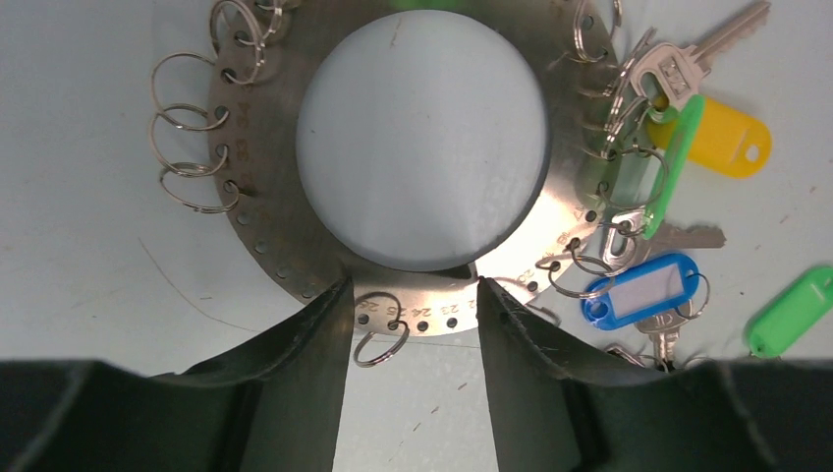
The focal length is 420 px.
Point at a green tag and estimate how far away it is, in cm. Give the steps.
Position in the image: (679, 163)
Opposite edges: (645, 238), (698, 95)
Apparent span = √((698 - 645)² + (238 - 95)²) = 153 px
True span ≈ 5.3 cm
Depth = focal length × true span / apparent span = 420 × 5.3 / 153 = 14.5 cm
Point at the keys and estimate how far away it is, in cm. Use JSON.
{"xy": [678, 64], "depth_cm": 14.7}
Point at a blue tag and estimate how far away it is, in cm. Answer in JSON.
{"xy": [644, 290], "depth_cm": 16.8}
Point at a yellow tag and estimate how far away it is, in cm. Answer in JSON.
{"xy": [732, 139], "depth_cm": 15.2}
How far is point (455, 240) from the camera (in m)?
0.156
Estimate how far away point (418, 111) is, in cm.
14.1
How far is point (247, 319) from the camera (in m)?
0.155
